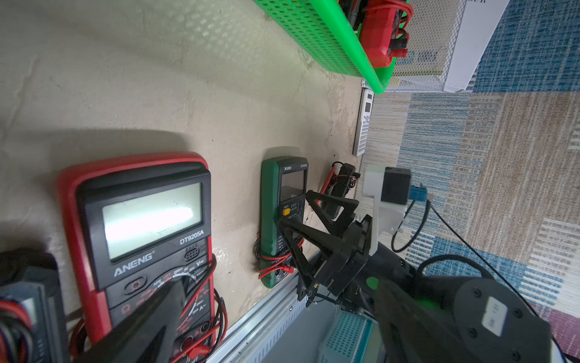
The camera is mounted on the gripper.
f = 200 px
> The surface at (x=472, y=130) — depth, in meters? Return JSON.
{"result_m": 0.556}
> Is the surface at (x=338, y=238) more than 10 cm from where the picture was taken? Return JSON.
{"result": true}
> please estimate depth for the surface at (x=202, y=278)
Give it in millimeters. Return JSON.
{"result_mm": 173}
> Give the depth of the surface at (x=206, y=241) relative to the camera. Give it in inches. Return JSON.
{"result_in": 6.8}
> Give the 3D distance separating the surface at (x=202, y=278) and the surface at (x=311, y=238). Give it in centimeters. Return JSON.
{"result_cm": 12.1}
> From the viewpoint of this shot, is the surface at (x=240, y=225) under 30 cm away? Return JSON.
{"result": true}
